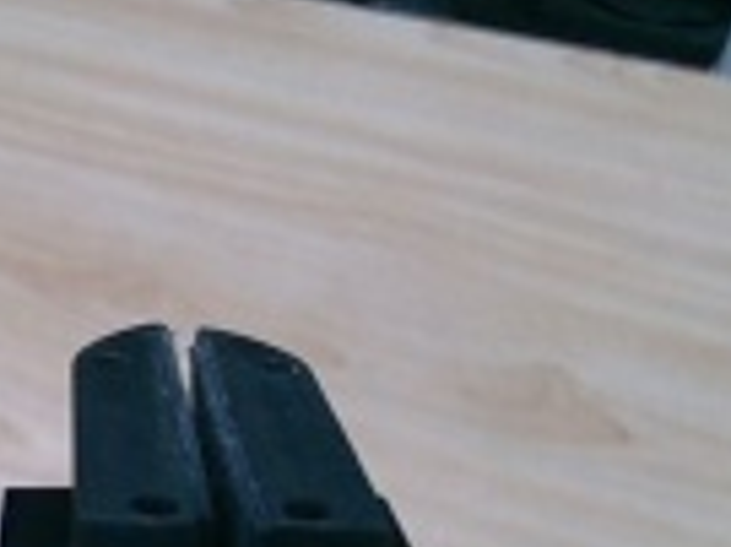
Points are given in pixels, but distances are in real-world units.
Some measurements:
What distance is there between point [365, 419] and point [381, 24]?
19.5cm

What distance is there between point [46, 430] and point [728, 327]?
17.2cm

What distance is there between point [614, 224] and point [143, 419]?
27.8cm

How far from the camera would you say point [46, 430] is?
27.2cm

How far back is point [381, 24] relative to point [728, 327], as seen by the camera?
11.6cm

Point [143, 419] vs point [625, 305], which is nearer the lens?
point [143, 419]

